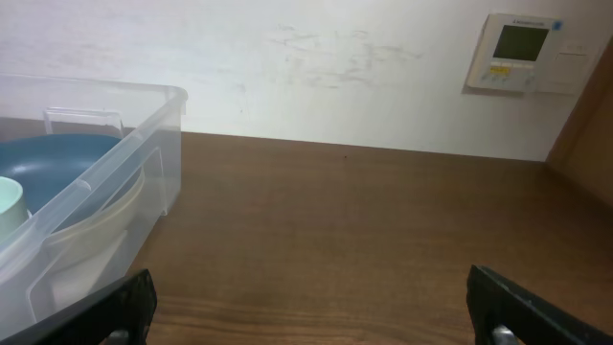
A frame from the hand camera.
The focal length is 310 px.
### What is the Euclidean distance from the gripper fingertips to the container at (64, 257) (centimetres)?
~17.5 cm

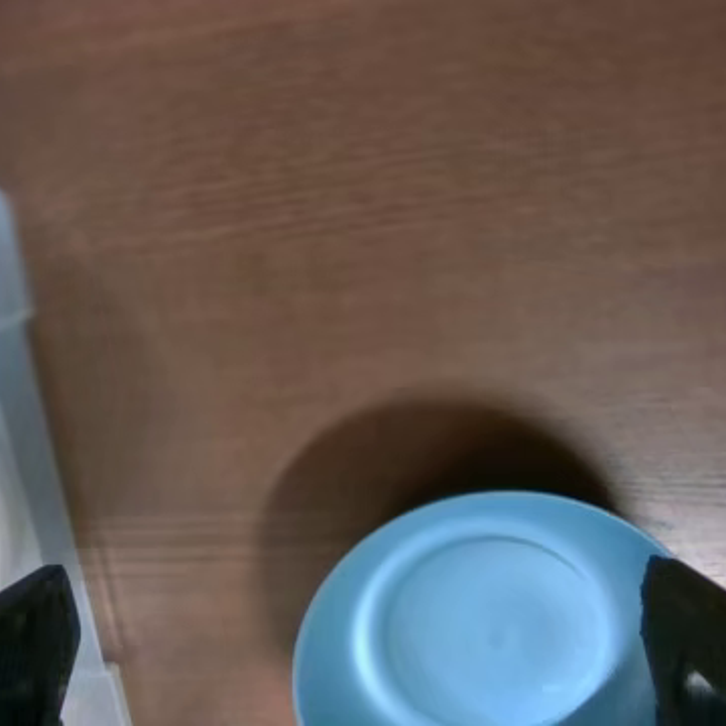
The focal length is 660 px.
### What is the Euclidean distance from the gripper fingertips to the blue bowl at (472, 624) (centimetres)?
~28.4 cm

